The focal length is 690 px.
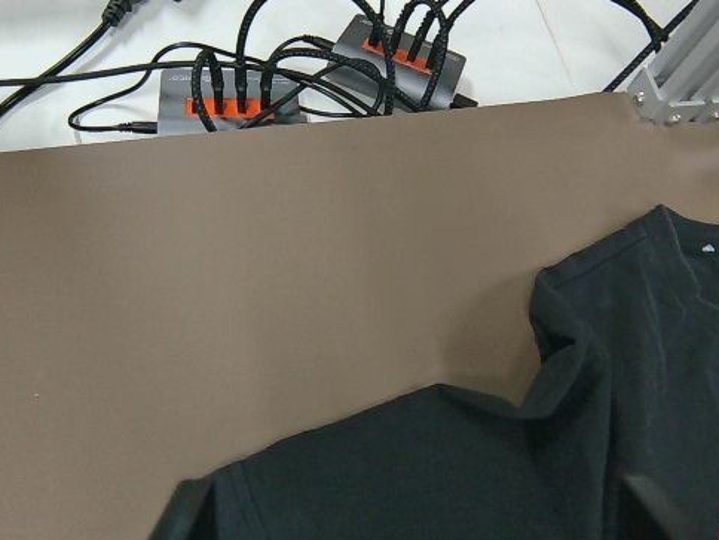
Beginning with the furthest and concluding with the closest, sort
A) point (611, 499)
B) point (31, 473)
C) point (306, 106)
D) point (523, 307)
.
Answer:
point (306, 106), point (523, 307), point (611, 499), point (31, 473)

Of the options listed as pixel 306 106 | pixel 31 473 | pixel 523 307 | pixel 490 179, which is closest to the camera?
pixel 31 473

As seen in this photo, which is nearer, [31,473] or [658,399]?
[31,473]

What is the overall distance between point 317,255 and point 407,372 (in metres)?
0.079

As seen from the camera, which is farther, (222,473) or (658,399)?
(658,399)

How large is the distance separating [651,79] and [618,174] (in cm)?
6.5

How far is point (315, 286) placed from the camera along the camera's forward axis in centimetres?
36.4

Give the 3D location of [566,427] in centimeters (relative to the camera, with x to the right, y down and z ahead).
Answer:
(10.1, 7.6, 33.9)

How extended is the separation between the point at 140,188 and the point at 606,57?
403mm

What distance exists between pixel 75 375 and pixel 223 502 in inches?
3.58

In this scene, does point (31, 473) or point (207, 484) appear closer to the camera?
point (207, 484)

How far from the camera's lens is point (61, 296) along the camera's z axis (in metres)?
0.339

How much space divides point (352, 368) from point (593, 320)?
135mm

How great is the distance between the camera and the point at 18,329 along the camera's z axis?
12.92 inches

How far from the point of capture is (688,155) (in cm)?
44.5

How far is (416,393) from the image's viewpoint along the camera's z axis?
345 millimetres

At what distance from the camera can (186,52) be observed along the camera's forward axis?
50.1 cm

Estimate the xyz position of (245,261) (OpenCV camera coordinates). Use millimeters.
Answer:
(-60, -5, 364)

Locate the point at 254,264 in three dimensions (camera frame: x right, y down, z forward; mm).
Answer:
(-55, -3, 364)

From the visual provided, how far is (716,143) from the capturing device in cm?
45.3

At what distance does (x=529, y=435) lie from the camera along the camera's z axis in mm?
341

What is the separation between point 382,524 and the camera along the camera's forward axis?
1.030 ft

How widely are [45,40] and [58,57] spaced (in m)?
0.018
